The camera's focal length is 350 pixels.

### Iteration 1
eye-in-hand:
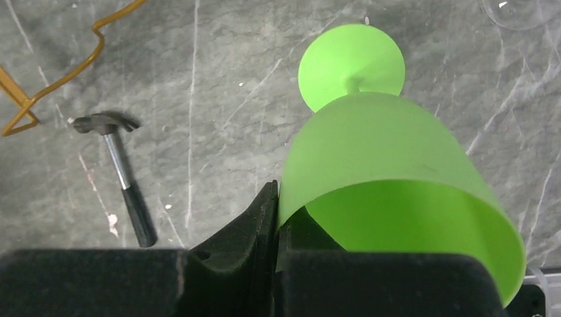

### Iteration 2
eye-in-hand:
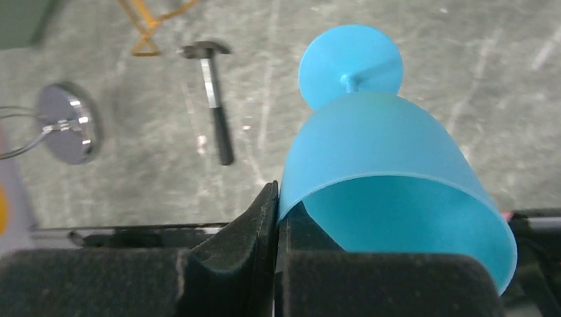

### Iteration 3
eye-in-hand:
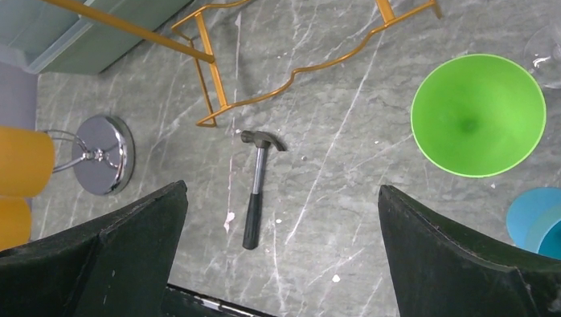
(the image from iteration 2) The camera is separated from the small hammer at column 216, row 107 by 46.8 cm.
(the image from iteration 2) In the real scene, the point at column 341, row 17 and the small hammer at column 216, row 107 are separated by 20.0 cm, point to point.
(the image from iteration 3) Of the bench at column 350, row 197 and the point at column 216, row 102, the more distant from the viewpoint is the point at column 216, row 102.
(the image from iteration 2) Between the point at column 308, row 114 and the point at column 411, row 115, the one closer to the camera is the point at column 411, row 115.
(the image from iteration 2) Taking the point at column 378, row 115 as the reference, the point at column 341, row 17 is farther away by 24.8 cm.
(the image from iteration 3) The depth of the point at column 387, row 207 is 13.1 cm.
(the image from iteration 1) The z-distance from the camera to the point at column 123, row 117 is 37.6 cm.
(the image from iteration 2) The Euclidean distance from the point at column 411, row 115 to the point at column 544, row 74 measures 27.1 cm.
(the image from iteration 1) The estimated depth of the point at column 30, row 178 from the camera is 43.2 cm.
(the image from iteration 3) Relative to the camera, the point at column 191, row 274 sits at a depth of 56.0 cm.
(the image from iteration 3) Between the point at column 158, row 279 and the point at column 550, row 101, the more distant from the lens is the point at column 550, row 101.
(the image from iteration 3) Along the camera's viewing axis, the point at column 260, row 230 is 50.1 cm out.
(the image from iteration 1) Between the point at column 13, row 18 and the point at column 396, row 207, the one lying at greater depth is the point at column 13, row 18.
